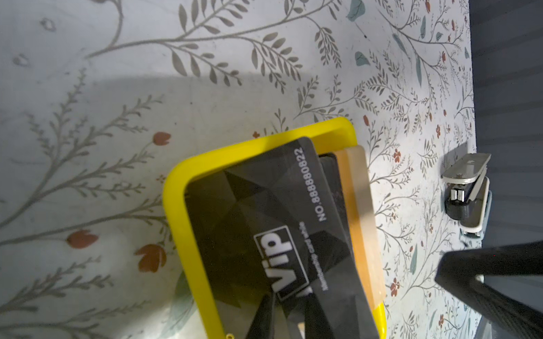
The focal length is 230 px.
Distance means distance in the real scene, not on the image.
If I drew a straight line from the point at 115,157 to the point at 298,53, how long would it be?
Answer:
About 11.7 centimeters.
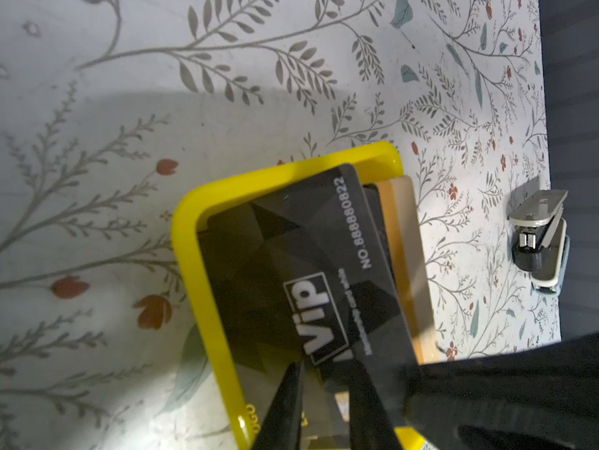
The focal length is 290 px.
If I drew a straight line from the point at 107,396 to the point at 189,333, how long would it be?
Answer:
About 2.7 centimeters.
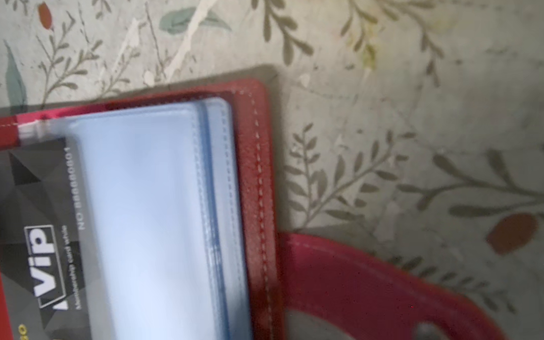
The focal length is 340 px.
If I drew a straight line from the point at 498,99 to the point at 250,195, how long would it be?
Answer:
About 6.2 centimeters.
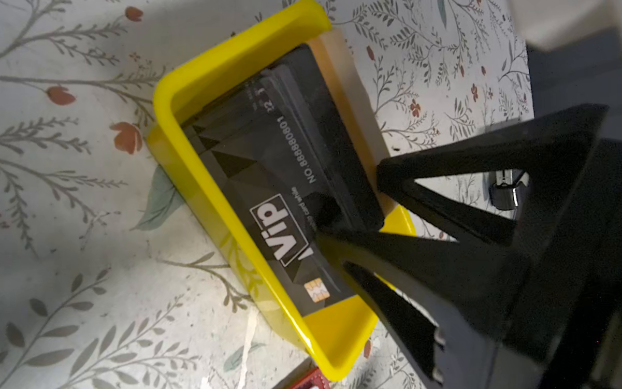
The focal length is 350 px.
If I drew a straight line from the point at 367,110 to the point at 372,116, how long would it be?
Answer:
About 0.4 centimeters.
